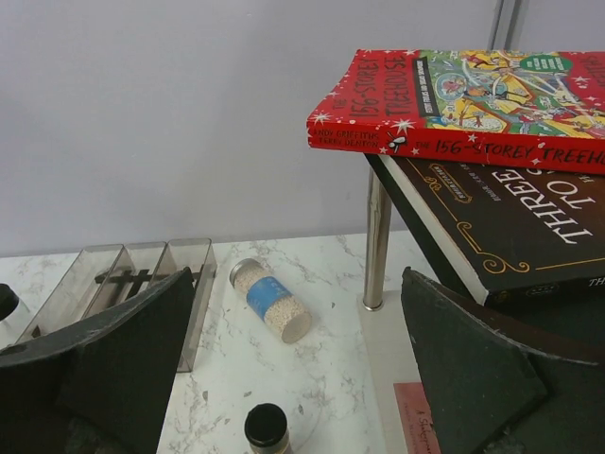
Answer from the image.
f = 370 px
<question>how big is the spice bottle near 269,298 lengthwise</question>
<answer>Roughly 15.7 cm</answer>
<question>Exceeds 4 cm in width: the spice bottle near 269,298? (yes/no)</question>
<answer>Yes</answer>
<question>What's the camera depth reading for the black-lidded jar near 266,427?</question>
<answer>Roughly 34.7 cm</answer>
